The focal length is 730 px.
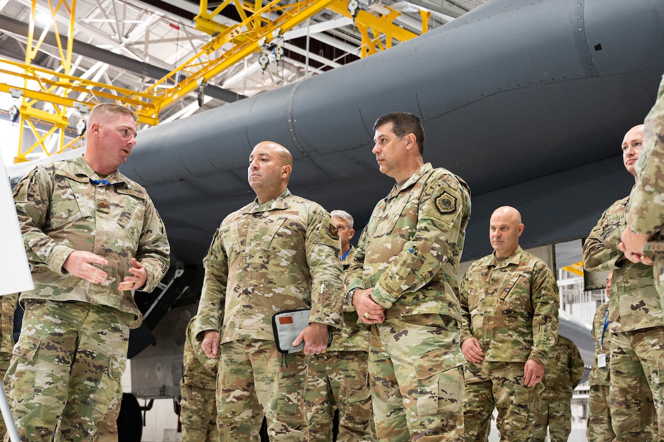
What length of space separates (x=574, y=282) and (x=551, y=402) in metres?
14.7

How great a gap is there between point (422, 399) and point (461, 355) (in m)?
0.23

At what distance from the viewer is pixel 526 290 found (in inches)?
176

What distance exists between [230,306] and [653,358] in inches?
71.9

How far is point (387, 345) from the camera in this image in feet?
8.79

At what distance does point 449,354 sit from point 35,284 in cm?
163

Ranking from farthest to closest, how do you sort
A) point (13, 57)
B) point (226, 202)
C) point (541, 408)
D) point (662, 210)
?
point (13, 57)
point (226, 202)
point (541, 408)
point (662, 210)

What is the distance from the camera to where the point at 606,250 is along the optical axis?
11.0 ft

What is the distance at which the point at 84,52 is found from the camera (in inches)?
567

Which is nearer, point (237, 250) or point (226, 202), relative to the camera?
point (237, 250)

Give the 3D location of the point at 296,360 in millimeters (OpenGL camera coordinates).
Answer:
(-156, -606, -3117)

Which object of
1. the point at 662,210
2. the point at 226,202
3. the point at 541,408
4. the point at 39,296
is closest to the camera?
the point at 662,210

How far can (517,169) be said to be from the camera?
503cm

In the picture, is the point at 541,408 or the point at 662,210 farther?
the point at 541,408

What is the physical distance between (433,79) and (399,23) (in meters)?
8.67

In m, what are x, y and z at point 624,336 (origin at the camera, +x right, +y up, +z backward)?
(1.32, -0.52, -3.25)

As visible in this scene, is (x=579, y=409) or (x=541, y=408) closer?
(x=541, y=408)

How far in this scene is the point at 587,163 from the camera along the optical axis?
4798mm

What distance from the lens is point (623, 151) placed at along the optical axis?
11.1ft

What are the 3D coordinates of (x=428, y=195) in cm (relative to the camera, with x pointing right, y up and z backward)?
(36, 9, -275)

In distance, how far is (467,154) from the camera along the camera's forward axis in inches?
201

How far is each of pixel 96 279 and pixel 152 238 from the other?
874 millimetres

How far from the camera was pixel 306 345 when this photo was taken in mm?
3038
